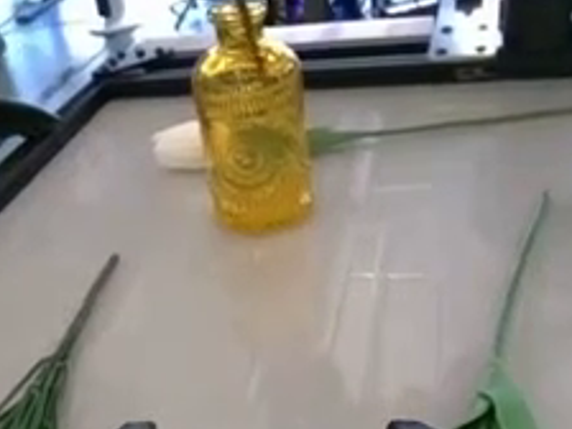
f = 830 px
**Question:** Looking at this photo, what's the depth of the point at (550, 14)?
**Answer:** 663 mm

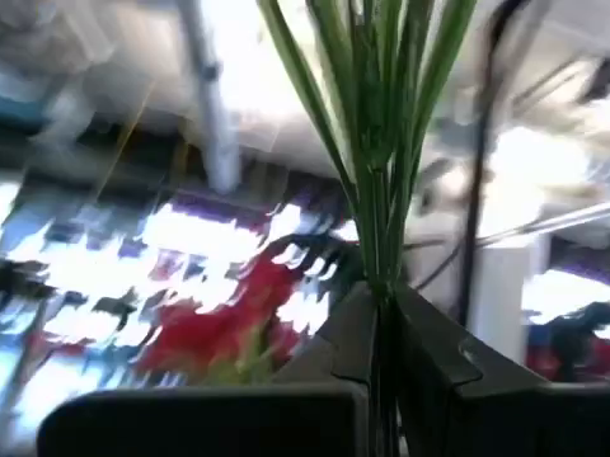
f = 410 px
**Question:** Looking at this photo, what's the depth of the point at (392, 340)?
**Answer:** 87 mm

